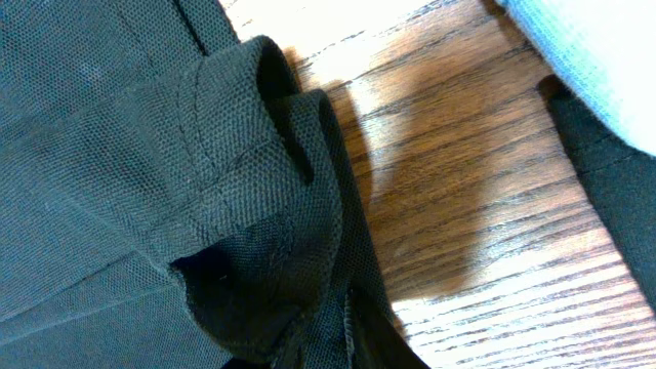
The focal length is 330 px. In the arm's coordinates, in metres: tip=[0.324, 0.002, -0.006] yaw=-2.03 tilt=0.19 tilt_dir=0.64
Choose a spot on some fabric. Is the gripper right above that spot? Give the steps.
Fabric: pixel (227, 257)
Where the gripper would land: (324, 305)
Offset right in the picture ≈ -0.025 m
Offset up in the picture ≈ 0.015 m
Picture right, in the arm's axes = (cos(yaw), sin(yaw)) = (cos(-2.03), sin(-2.03)) = (-0.443, -0.896)
Picture up, in the arm's axes = (-sin(yaw), cos(yaw)) = (0.896, -0.443)
Move = offset right · picture right + offset up · picture up = -0.025 · (-0.443, -0.896) + 0.015 · (0.896, -0.443) = (0.025, 0.016) m
Goal = tip + move = (0.324, 0.002) + (0.025, 0.016) = (0.349, 0.018) m
Length of the move = √(0.025² + 0.016²) = 0.030 m
Lined up (within 0.02 m)? 0.030 ≥ 0.02, so no
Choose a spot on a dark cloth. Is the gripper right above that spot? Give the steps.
Dark cloth: pixel (616, 169)
Where the gripper would land: (324, 305)
Offset right in the picture ≈ 0.063 m
Offset up in the picture ≈ 0.044 m
Picture right, in the arm's axes = (cos(yaw), sin(yaw)) = (cos(-2.03), sin(-2.03)) = (-0.443, -0.896)
Picture up, in the arm's axes = (-sin(yaw), cos(yaw)) = (0.896, -0.443)
Move = offset right · picture right + offset up · picture up = 0.063 · (-0.443, -0.896) + 0.044 · (0.896, -0.443) = (0.012, -0.076) m
Goal = tip + move = (0.324, 0.002) + (0.012, -0.076) = (0.336, -0.074) m
Length of the move = √(0.012² + (-0.076)²) = 0.077 m
Lined up (within 0.02 m)? 0.077 ≥ 0.02, so no
